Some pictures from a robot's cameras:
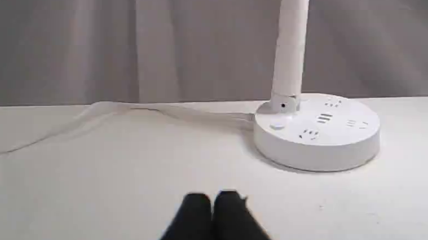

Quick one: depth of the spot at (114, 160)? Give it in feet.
1.9 ft
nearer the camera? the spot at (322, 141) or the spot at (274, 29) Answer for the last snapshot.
the spot at (322, 141)
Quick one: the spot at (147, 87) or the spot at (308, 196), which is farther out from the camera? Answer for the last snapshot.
the spot at (147, 87)
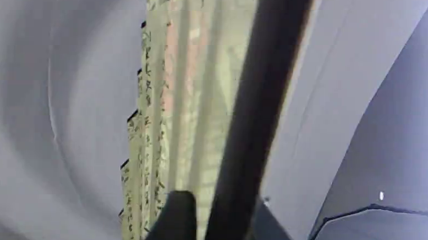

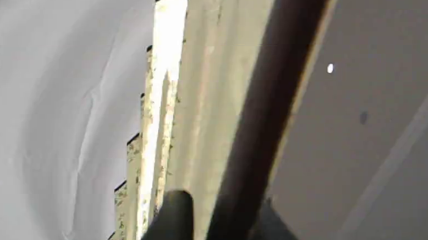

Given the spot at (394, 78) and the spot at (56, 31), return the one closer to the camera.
the spot at (56, 31)
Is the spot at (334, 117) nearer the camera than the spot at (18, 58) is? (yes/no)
no
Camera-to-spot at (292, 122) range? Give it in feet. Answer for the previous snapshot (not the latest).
5.1 ft
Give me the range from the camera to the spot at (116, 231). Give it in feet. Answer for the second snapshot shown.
5.7 ft
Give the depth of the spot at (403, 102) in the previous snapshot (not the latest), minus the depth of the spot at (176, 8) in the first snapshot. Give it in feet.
1.1 ft
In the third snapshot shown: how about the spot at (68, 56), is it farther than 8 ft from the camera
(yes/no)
no
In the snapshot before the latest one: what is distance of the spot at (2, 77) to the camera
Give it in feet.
4.3 ft
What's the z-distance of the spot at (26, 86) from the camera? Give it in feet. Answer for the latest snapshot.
4.4 ft
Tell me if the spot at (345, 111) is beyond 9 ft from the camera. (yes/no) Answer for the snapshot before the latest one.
no
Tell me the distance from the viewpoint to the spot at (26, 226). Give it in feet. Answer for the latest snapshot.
5.3 ft
